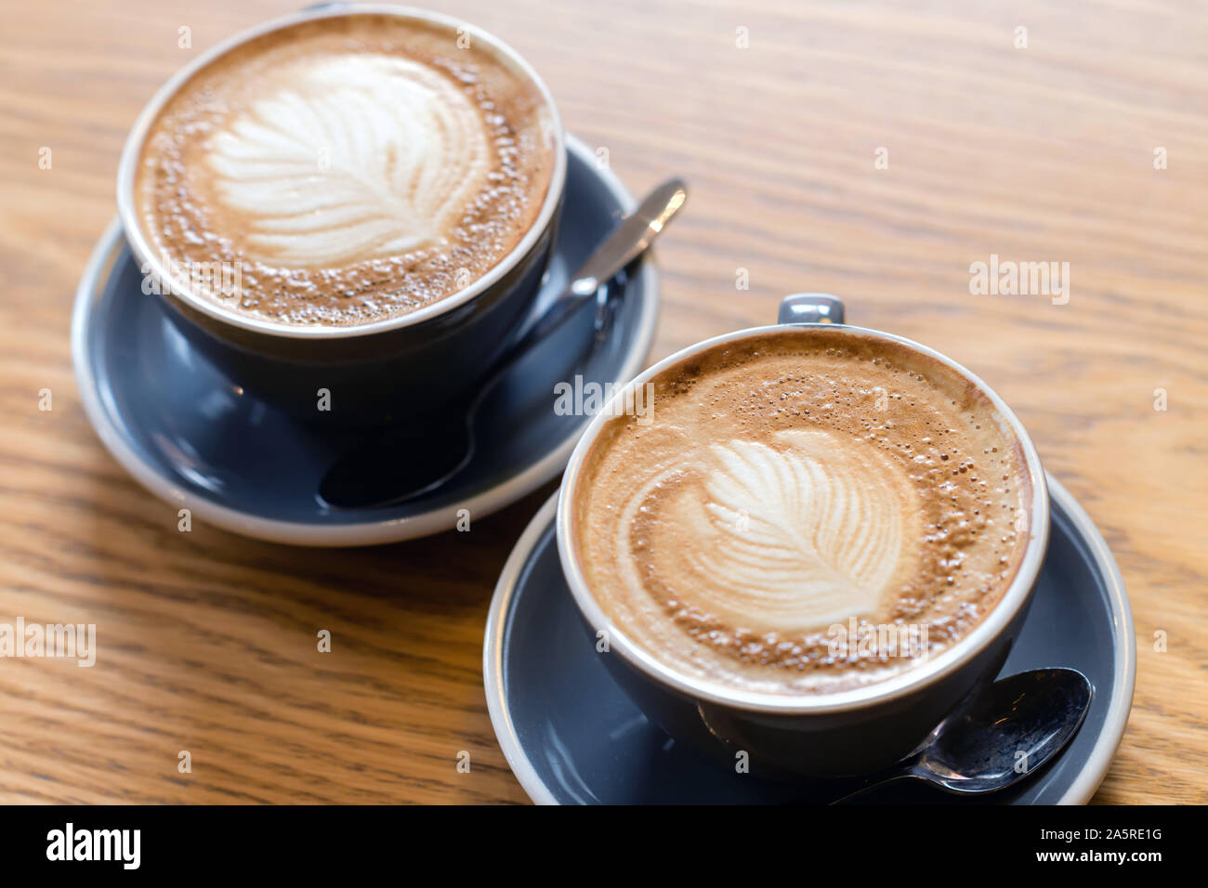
**How far away does the silver spoon at (455, 422) sit from the point where this was shot? Answer in centimeters. No need to be exact. Return JSON.**
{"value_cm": 47}

**What's the camera's distance to the spot at pixel (456, 589)? Answer in centimeters. No need to be exact. Return JSON.**
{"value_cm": 44}

**Checking: how far is the saucer at (651, 766) from the spot at pixel (456, 589)? Answer in centimeters. No need to be exact. Return JSON.**
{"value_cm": 8}

**Find the distance between the saucer at (651, 766) and the camera. Answer in centimeters. No need to be exact. Return JSON.**
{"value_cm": 39}

**What depth does the camera see the coffee cup at (804, 541) at? Answer in centimeters. No need to be exact. Return JSON.**
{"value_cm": 37}

**What distance separates the spot at pixel (1043, 760) from the camera? Answer in centimeters. No need to be exact. Return JSON.**
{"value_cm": 37}

**Distance from camera: which is greater, the spot at pixel (554, 392) or the spot at pixel (63, 119)? Return JSON.**
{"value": "spot at pixel (63, 119)"}

**Please compute the straight-line distance between the silver spoon at (455, 422) and the coffee cup at (804, 541). Answer in centimeters. No need to be exact. Return JSON.**
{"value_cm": 12}

